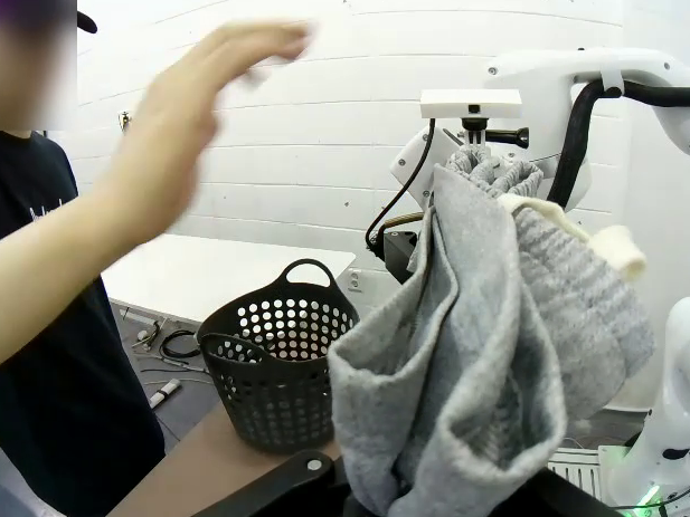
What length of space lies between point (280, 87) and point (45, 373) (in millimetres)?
1614

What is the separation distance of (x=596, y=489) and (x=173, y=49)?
2427 millimetres

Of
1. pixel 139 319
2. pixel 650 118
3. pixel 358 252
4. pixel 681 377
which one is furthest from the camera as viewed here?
pixel 139 319

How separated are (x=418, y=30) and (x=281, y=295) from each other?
4.366 feet

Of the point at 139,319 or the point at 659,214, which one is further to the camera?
the point at 139,319

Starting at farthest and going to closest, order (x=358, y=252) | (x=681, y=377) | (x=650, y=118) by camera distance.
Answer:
(x=358, y=252), (x=650, y=118), (x=681, y=377)

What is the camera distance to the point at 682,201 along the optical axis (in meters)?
1.252

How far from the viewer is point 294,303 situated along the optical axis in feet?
2.266

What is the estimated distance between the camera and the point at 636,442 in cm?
55.1

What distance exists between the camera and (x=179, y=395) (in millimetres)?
1929

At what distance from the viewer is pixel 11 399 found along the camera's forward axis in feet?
1.189

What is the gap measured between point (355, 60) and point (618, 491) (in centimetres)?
171.4

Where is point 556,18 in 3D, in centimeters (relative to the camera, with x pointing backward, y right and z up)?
(-125.7, 84.3, 96.3)

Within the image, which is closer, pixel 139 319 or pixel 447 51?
pixel 447 51

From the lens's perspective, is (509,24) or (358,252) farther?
(358,252)

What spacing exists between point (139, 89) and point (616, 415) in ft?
10.196

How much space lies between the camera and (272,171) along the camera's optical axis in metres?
1.854

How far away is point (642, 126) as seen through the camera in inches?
48.62

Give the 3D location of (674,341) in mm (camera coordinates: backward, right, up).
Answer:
(-492, 539, -131)

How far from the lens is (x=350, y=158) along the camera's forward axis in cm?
171.7

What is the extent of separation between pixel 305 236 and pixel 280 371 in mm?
1437

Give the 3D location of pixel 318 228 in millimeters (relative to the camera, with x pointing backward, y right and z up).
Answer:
(-1861, -124, 140)

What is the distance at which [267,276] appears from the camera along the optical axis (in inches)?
48.31
